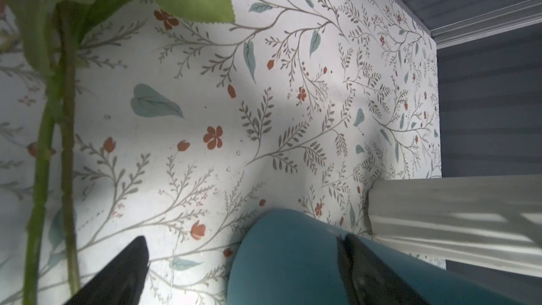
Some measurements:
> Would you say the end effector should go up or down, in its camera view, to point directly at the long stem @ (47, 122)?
Up from the camera's view.
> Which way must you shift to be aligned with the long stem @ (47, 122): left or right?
For the long stem @ (47, 122), it's left.
